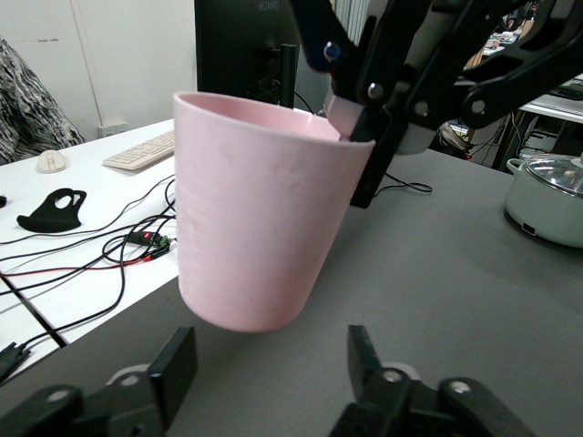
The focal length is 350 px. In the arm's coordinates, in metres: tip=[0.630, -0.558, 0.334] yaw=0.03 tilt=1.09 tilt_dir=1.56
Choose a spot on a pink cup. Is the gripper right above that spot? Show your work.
Pink cup: pixel (268, 177)
Going straight down, the gripper lands at: (272, 355)
Offset right in the picture ≈ -0.004 m
Offset up in the picture ≈ 0.002 m
Picture right, in the arm's axes = (cos(yaw), sin(yaw)) = (cos(0.03), sin(0.03)) = (1.000, 0.030)
Picture up, in the arm's axes = (-sin(yaw), cos(yaw)) = (-0.030, 1.000)
Move = offset right · picture right + offset up · picture up = -0.004 · (1.000, 0.030) + 0.002 · (-0.030, 1.000) = (-0.004, 0.002) m
Goal = tip + move = (0.630, -0.558) + (-0.004, 0.002) = (0.626, -0.556) m
Distance to move = √((-0.004)² + 0.002²) = 0.004 m
Lined up (within 0.02 m)? 0.004 < 0.02, so yes
